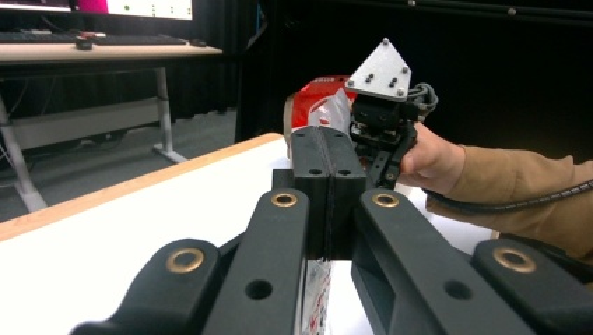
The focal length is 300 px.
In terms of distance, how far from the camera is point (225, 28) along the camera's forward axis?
95.28 inches

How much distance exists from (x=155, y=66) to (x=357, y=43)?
0.841 meters

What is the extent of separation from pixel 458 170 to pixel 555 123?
0.751 metres

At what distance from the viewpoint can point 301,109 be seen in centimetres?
53.3

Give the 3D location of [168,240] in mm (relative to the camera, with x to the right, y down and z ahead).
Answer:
(-180, 103, 426)

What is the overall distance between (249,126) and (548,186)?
1.524 meters

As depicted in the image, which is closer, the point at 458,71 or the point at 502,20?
the point at 502,20

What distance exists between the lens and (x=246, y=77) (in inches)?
63.01

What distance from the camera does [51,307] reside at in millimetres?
318

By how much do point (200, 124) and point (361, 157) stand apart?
8.043ft

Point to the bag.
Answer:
(316, 293)

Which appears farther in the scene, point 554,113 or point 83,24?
point 83,24

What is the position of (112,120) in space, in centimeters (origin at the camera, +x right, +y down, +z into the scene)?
(-105.5, -27.1, 173.1)

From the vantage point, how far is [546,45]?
811mm

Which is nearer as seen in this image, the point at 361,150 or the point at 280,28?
the point at 361,150

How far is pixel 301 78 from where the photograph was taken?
4.699 feet

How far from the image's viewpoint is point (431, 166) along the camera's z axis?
33.3 cm

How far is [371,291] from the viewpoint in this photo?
0.080 m
